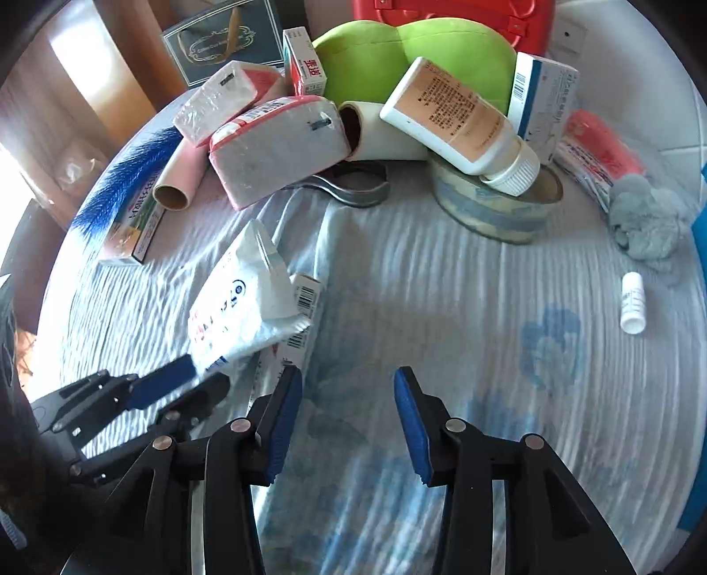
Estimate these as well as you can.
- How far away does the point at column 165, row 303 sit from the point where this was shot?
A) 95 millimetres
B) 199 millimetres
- B
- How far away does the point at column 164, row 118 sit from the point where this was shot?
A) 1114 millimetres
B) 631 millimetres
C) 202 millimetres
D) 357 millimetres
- D
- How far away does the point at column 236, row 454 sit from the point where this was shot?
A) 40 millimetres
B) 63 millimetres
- B
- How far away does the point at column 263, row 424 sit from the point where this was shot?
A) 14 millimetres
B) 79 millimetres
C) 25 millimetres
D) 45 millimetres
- B
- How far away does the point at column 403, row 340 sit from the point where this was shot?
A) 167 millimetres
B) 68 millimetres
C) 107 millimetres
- A
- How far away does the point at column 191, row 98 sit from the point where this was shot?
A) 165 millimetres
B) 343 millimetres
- A
